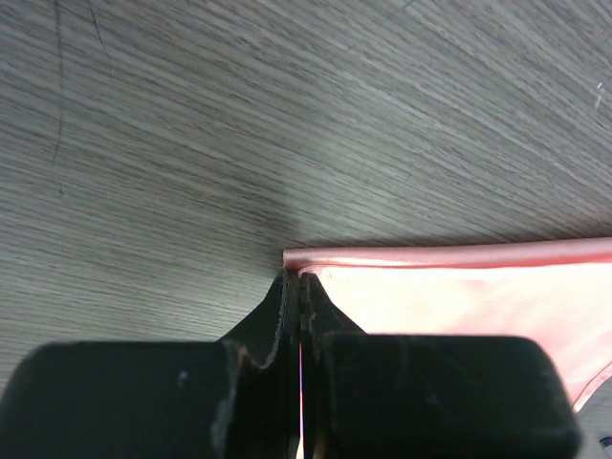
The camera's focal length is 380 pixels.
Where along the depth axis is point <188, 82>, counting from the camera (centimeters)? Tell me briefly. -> Measured from the camera, point <188, 82> is 11 centimetres away.
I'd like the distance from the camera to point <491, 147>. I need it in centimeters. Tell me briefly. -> From where the picture was taken, point <491, 147> is about 14 centimetres away.
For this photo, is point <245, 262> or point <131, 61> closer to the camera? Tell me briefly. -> Of point <245, 262> and point <131, 61>, the shallower in depth is point <131, 61>.
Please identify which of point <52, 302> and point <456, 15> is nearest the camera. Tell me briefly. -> In the depth comparison of point <52, 302> and point <456, 15>, the closer one is point <456, 15>.
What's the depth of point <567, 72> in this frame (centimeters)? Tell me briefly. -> The distance between the lens and point <567, 72> is 13 centimetres.
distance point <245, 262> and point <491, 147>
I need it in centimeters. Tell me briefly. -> Taking depth into account, point <245, 262> and point <491, 147> are 10 centimetres apart.
